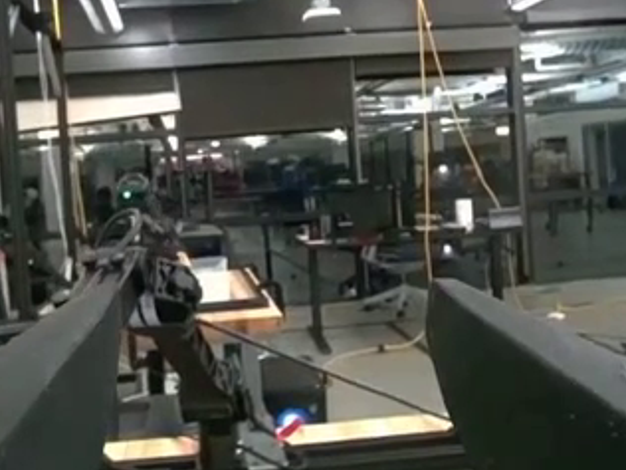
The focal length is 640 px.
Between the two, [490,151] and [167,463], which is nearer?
[167,463]

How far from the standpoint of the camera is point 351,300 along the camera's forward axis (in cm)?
487.0

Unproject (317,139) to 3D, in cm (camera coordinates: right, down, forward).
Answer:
(2.3, -69.9, 474.4)

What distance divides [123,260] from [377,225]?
395.1 centimetres

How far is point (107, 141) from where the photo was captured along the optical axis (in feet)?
14.745

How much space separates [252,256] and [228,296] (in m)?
2.836

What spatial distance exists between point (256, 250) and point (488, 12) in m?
2.497

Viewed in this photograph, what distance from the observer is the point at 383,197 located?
441.4 centimetres

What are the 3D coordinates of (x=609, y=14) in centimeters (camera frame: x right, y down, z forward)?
(224.0, -168.6, 515.8)

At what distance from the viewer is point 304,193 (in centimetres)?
473.3

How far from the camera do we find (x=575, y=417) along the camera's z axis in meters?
0.075

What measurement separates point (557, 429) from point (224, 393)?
2.443 ft

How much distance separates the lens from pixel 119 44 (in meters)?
4.463

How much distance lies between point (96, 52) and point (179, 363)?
424.5 centimetres

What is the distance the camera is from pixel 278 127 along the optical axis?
4.694m

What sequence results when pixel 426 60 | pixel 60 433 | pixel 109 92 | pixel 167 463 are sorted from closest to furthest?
pixel 60 433
pixel 167 463
pixel 109 92
pixel 426 60

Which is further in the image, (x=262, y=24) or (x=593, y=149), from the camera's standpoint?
(x=593, y=149)

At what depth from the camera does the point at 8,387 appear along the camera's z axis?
68mm

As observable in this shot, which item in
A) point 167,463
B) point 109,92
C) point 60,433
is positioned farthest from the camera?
point 109,92

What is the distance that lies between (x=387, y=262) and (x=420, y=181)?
2.204ft

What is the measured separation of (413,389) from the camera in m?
3.482

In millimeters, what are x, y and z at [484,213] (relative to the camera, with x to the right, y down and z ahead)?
(1178, -160, 4708)

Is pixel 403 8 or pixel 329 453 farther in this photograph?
pixel 403 8
